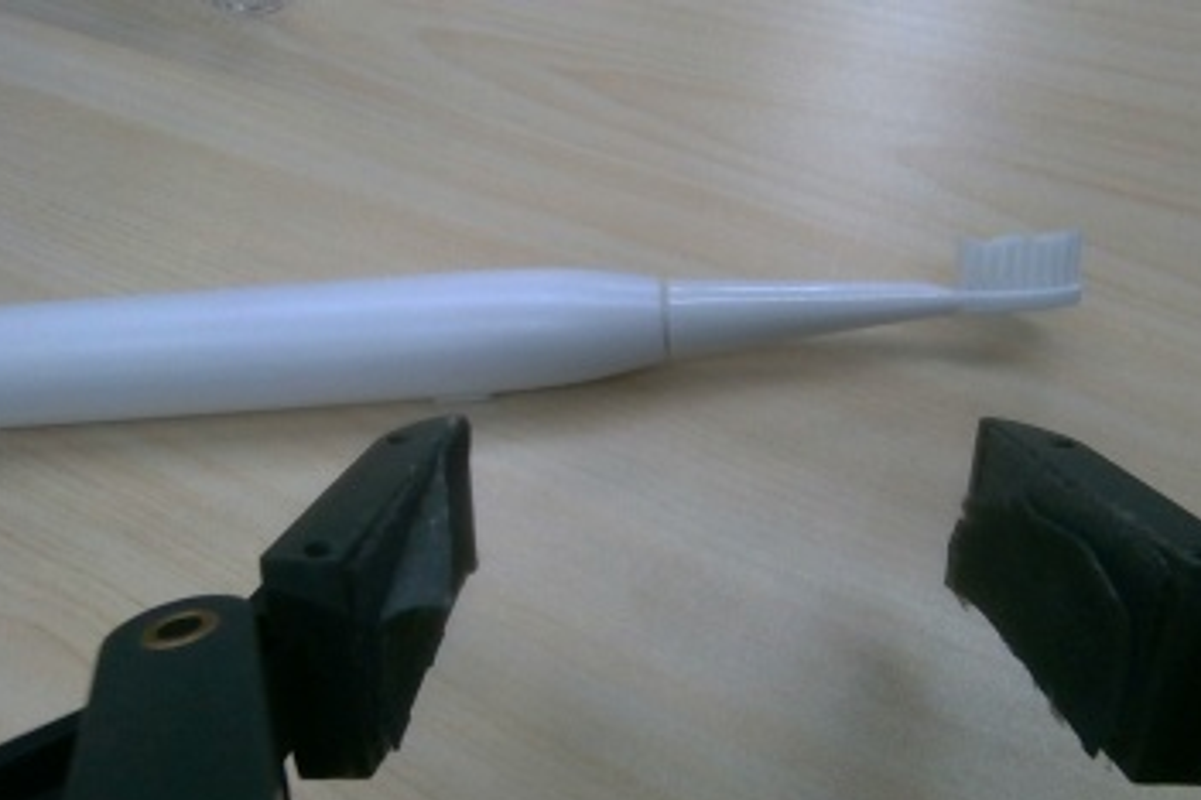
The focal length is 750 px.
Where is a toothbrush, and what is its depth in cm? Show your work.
Location: (480, 333)
Endpoints: (499, 270), (507, 389)
Size in the image = √((507 - 499)² + (389 - 270)²) = 119 px
True size ≈ 2.4 cm
Depth = focal length · true size / size in the image = 750 · 2.4 / 119 = 15.1 cm
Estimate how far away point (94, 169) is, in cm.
20.7
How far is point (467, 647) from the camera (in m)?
0.133
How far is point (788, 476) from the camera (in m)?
0.144
